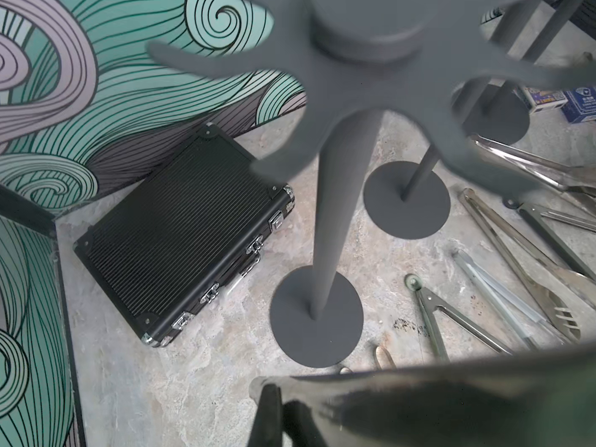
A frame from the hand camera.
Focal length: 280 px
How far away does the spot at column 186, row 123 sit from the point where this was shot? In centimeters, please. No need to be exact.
53

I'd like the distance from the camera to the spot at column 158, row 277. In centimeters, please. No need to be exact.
41

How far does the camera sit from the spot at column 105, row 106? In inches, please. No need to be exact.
17

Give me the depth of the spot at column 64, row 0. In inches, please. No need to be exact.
13

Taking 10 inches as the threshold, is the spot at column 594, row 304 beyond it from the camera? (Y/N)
Y

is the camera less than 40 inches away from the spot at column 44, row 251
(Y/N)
Y

